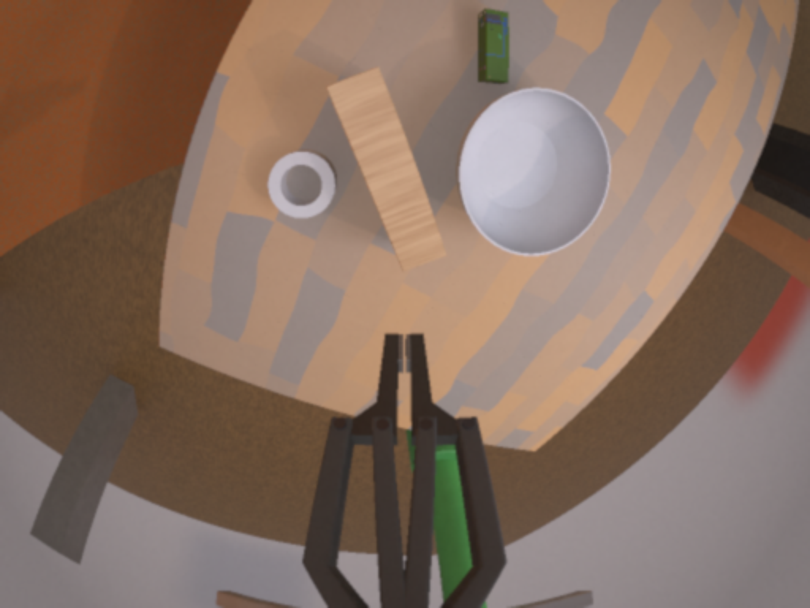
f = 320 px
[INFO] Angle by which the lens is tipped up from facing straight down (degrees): 33
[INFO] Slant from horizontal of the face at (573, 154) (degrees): 44
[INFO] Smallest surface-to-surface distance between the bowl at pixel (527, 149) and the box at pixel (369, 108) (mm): 23
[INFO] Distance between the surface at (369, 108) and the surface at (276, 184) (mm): 93
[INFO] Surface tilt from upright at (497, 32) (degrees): 90
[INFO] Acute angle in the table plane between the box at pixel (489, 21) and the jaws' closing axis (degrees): 89
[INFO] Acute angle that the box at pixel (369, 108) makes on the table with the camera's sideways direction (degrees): 70
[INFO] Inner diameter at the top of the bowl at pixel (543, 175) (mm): 126
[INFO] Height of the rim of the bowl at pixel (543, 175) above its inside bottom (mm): 43
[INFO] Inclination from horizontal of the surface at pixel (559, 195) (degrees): 38
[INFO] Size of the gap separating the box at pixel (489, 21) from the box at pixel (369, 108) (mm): 73
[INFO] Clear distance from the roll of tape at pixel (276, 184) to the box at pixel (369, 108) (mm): 22
